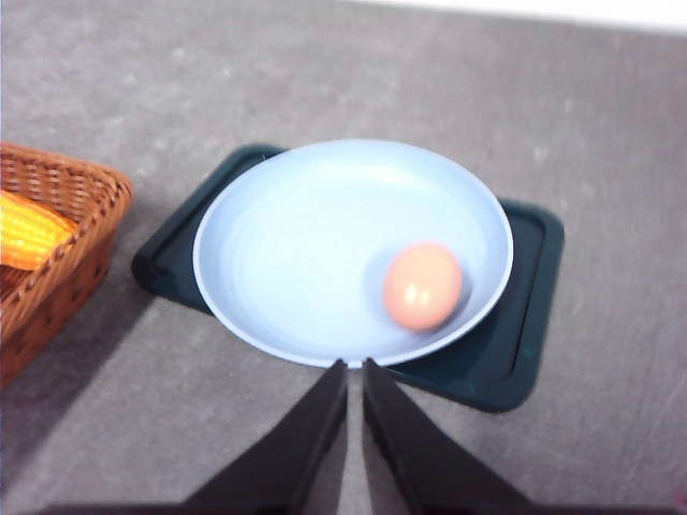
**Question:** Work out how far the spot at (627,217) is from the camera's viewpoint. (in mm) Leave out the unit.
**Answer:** 352

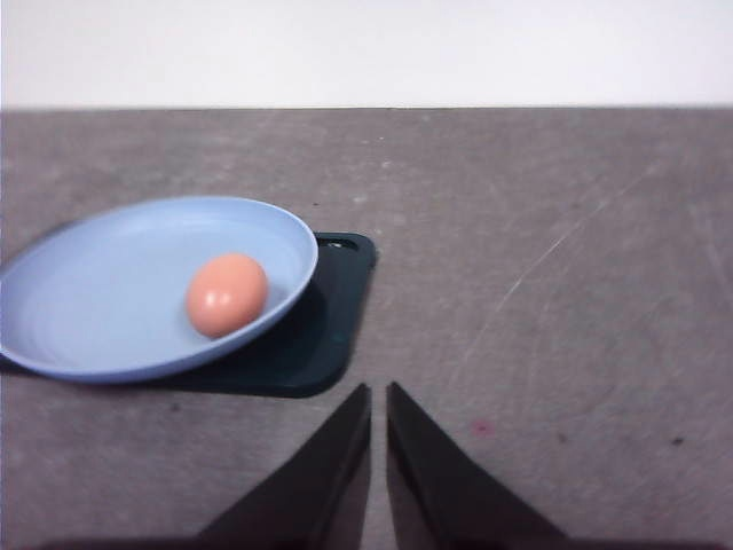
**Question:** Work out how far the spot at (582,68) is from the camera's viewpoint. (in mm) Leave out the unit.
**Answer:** 651

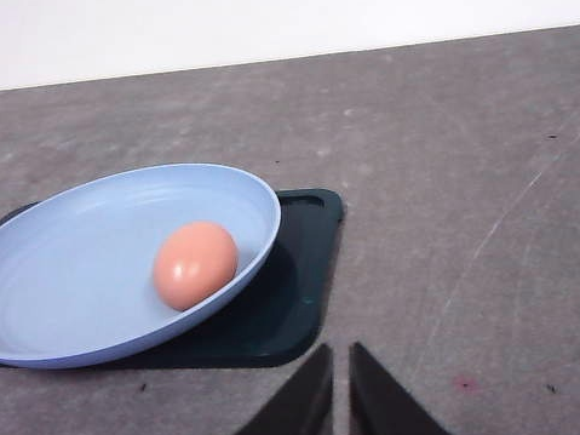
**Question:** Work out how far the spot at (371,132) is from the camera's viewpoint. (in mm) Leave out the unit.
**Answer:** 492

